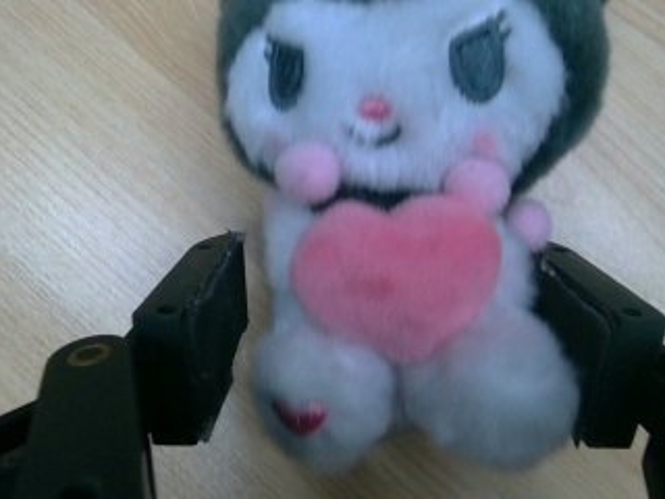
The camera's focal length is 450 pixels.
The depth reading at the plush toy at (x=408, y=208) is 2.7 inches.
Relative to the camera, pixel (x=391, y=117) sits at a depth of 2.8 inches.
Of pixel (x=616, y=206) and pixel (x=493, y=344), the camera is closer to pixel (x=493, y=344).
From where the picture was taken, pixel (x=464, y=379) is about 2.4 inches away.
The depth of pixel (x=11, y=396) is 4.5 inches.
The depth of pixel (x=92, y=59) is 4.7 inches.
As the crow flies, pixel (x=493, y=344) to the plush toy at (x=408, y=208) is 0.9 inches.
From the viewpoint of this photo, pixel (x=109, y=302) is 4.5 inches away.
